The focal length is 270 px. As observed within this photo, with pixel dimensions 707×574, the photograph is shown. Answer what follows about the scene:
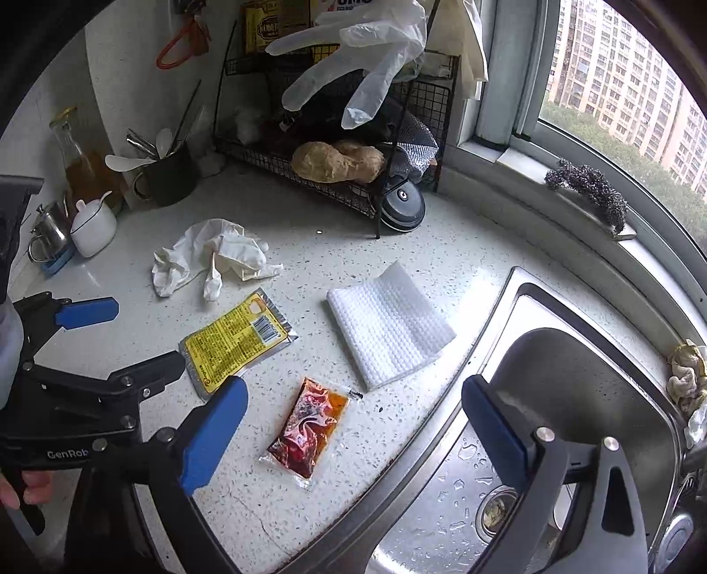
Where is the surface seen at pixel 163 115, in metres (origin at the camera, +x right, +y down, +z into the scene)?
(-0.330, -0.319, 0.283)

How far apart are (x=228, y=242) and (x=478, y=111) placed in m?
0.360

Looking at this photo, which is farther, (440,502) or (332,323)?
(332,323)

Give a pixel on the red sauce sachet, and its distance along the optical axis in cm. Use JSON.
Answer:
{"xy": [306, 431], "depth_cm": 16.5}

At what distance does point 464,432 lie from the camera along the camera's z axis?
17.4 cm

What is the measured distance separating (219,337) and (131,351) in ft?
0.365

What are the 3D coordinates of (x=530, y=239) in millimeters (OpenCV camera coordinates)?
(231, -83, 296)

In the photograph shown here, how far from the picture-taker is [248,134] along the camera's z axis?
0.323 metres

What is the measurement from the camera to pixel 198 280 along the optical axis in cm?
24.8

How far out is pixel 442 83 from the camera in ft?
0.737

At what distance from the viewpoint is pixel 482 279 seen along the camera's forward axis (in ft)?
0.848

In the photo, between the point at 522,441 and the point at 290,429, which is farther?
the point at 290,429

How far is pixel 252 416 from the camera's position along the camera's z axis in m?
0.175

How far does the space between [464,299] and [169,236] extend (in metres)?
0.369

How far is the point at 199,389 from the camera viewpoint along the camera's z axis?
18.0 cm

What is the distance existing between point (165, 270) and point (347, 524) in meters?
0.294

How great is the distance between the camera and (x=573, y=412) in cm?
17.7

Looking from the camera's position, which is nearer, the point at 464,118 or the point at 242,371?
the point at 242,371
